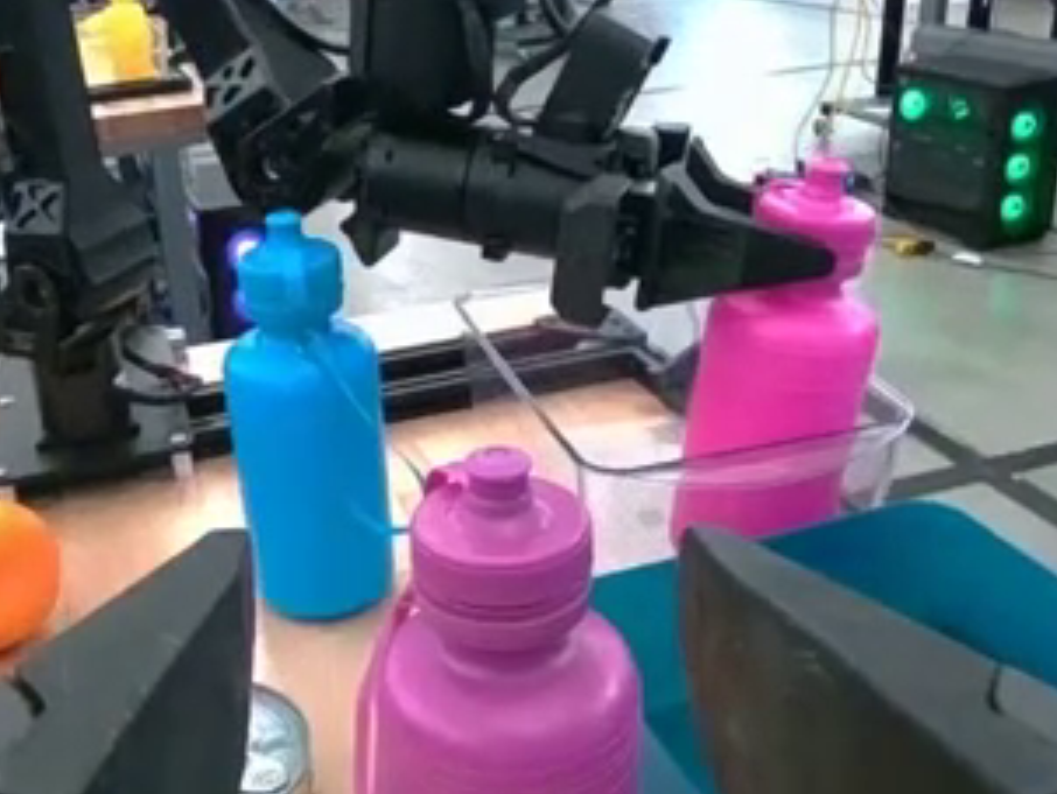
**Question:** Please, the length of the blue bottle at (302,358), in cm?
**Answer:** ~19.5 centimetres

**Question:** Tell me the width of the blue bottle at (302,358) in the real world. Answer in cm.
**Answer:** ~6.9 centimetres

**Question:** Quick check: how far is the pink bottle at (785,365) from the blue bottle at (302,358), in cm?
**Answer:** ~20.8 centimetres

